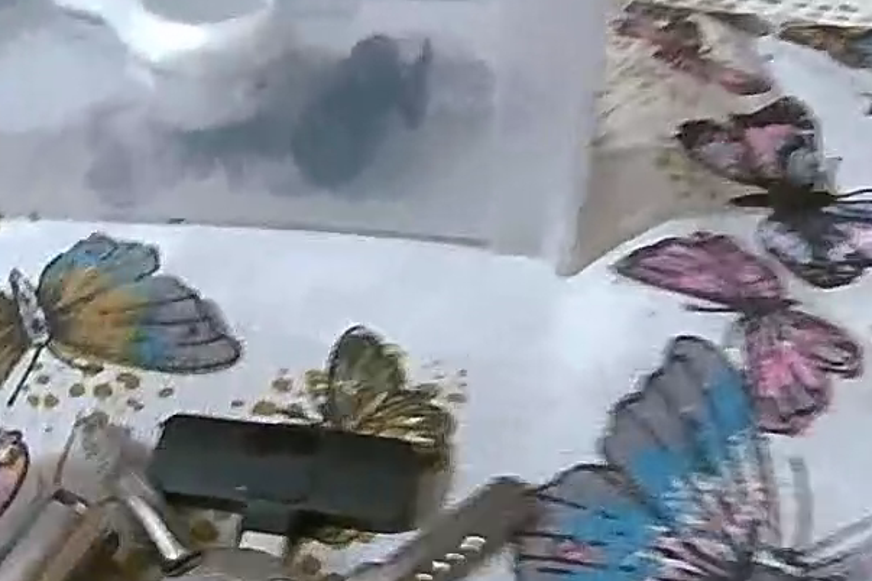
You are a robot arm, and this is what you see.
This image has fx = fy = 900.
Which half of the photo would a careless crop have to discard to lose the black car key fob, left or right?
Answer:
left
Looking at a transparency of this image from the side where it reads correctly, is the black car key fob to the right or left?
Answer:
left
